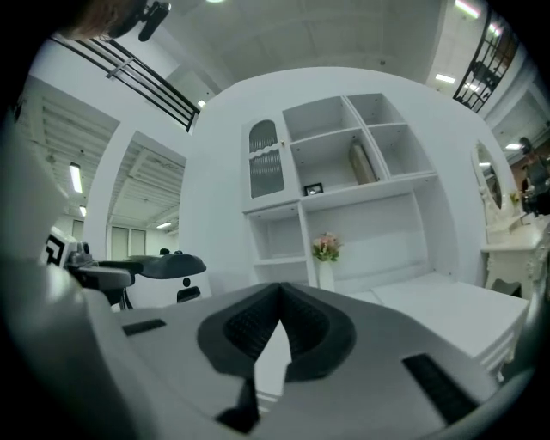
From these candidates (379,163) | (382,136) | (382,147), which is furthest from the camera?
(382,147)

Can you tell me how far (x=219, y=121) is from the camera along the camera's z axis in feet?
4.484

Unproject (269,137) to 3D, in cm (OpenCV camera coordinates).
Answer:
(-5.9, -47.5, 67.7)

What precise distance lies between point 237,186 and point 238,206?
18.0 centimetres

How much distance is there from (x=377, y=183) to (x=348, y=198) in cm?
16.4

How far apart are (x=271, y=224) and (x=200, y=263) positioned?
1.840 ft

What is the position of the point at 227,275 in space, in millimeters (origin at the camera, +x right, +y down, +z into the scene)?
(-407, 438, 924)

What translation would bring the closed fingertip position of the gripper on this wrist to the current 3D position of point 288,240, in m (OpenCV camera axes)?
(0.061, 0.076, 0.681)

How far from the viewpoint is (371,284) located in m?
0.585

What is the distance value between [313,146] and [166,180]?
2908 millimetres

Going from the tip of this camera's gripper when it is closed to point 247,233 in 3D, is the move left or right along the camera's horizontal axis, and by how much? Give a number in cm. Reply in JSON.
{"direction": "left", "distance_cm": 15.7}

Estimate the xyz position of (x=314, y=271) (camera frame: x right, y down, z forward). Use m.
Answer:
(0.149, 0.228, 0.528)

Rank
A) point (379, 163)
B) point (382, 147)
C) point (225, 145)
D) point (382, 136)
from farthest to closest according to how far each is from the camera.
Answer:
point (225, 145)
point (382, 147)
point (382, 136)
point (379, 163)

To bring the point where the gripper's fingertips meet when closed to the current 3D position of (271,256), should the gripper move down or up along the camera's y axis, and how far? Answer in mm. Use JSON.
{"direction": "down", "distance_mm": 185}

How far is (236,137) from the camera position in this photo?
114.5 centimetres

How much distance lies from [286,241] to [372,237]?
50.1 centimetres

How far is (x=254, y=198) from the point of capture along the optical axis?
635 millimetres

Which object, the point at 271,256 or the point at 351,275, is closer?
the point at 351,275

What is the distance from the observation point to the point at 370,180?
531 millimetres

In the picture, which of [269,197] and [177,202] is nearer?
[269,197]

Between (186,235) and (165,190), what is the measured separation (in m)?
2.184

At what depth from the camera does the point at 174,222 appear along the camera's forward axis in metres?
4.353

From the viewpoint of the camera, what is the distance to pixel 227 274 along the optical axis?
92.6cm

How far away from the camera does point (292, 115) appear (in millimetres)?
740

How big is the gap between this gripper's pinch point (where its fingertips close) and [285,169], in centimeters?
57.6

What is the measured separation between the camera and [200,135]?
148.6cm

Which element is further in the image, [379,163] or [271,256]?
[271,256]
